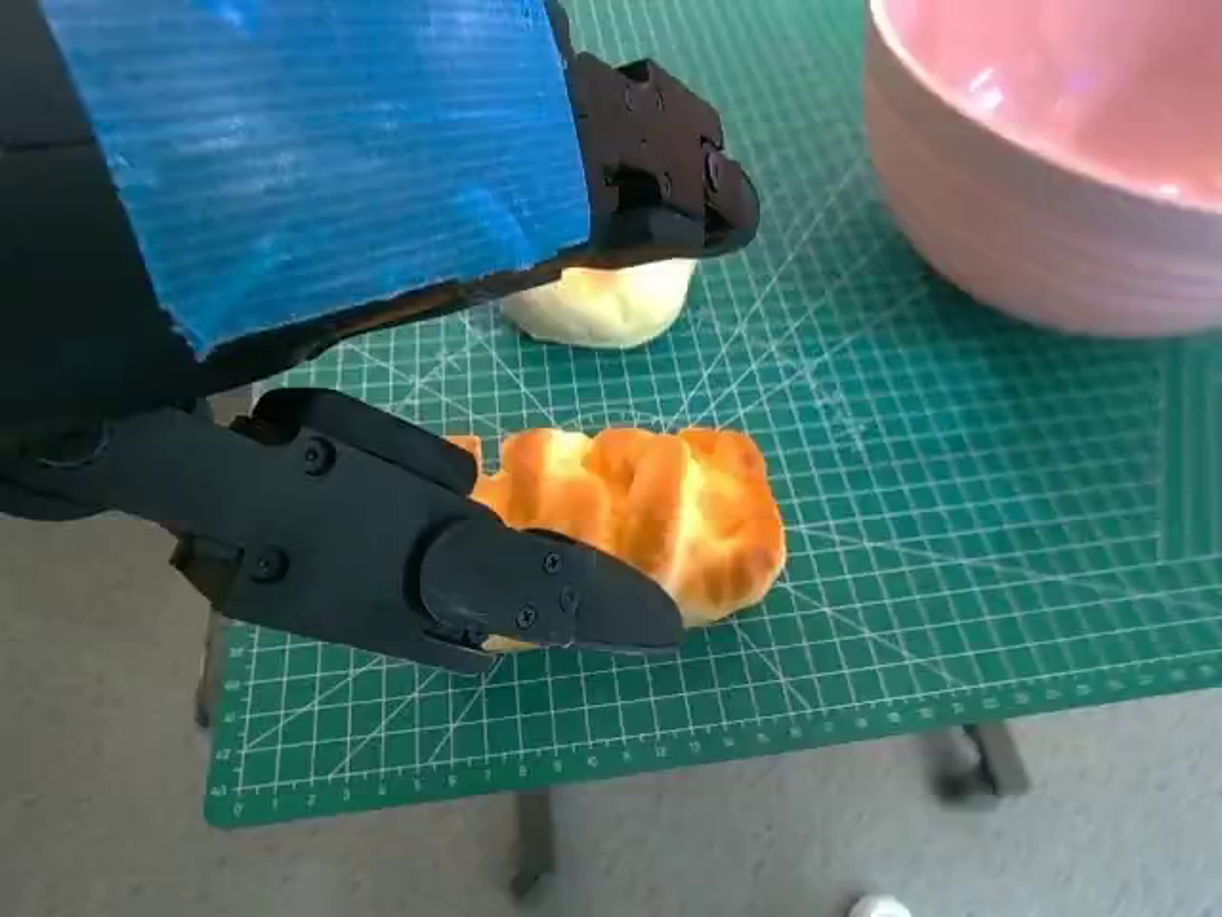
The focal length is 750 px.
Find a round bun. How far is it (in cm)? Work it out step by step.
Pixel: (602, 300)
Opposite edges: (505, 317), (686, 300)
Size in the image = sqrt((686 - 505)^2 + (317 - 300)^2) = 182 px
Real size: about 6.8 cm
Depth = focal length * real size / size in the image = 750 * 6.8 / 182 = 28.0 cm
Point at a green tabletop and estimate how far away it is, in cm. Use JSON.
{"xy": [993, 495], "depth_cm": 25.4}
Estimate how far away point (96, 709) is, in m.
0.85
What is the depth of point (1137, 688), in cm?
22.0
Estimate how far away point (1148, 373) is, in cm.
28.3
